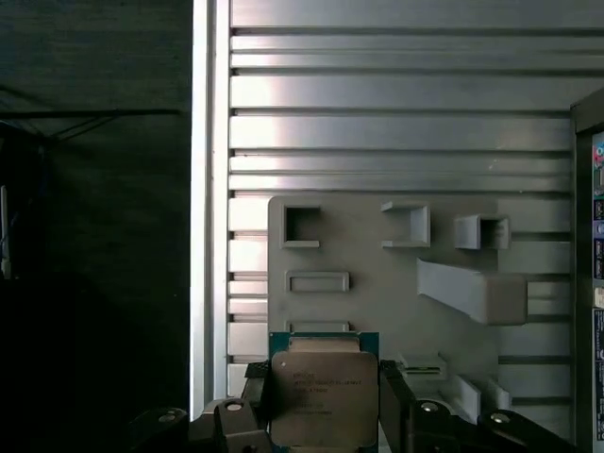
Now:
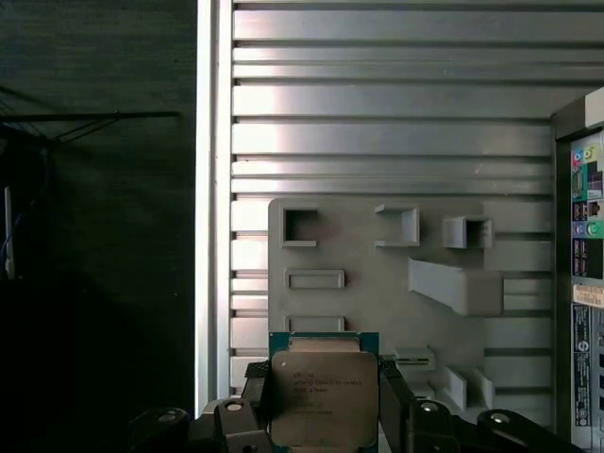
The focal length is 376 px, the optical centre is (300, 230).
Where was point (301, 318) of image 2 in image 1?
[303, 323]
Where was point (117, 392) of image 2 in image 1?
[115, 394]
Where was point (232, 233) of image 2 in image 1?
[230, 233]
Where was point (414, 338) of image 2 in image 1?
[424, 345]
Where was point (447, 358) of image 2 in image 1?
[459, 366]
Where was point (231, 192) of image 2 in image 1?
[229, 189]
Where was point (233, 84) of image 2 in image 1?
[231, 74]
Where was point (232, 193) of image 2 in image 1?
[230, 190]
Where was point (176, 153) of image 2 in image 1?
[176, 151]
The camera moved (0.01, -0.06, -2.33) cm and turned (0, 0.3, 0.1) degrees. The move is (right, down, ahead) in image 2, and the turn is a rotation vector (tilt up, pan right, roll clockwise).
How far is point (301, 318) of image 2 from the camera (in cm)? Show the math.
Match in image 1: (303, 323)
Lens distortion: small
With the camera's turn undone = (303, 323) rotated by (0, -0.3, -0.1) degrees = (301, 323)
Disparity in y = 323 - 318 = 5 px, too small to triangulate
Depth by eye ≈ 36.9 cm
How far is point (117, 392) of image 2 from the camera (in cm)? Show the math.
Match in image 1: (115, 394)
Lens distortion: small
With the camera's turn undone = (115, 394) rotated by (0, -0.3, -0.1) degrees = (113, 395)
Disparity in x = 113 - 117 = -4 px, too small to triangulate
Depth by eye ≈ 121.4 cm
